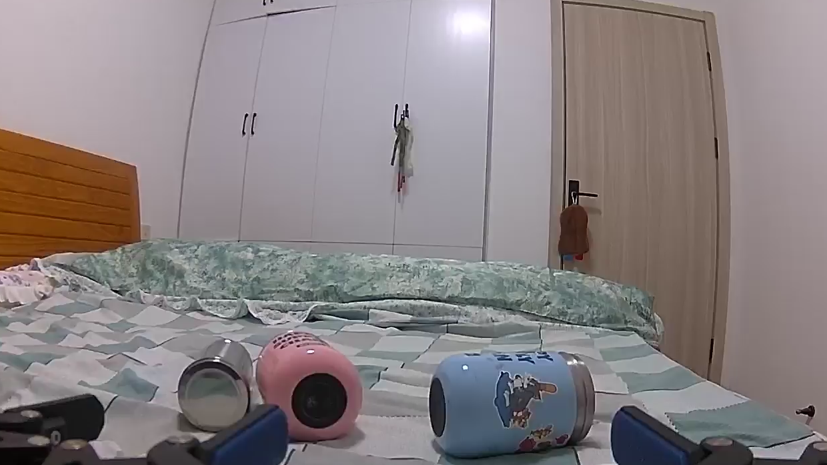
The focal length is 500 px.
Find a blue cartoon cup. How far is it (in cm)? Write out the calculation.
Location: (511, 403)
Opposite edges: (509, 354), (513, 452)
Size in pixels = √((513 − 509)² + (452 − 354)²) = 98 px
Real size ≈ 7.6 cm
Distance from the camera = focal length × real size ÷ size in pixels = 500 × 7.6 ÷ 98 = 38.8 cm
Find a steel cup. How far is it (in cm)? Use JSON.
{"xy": [217, 391], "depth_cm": 37.9}
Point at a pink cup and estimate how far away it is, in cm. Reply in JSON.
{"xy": [312, 393], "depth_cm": 37.6}
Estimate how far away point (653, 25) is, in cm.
224.1
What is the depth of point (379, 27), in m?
2.385
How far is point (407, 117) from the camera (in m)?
2.384
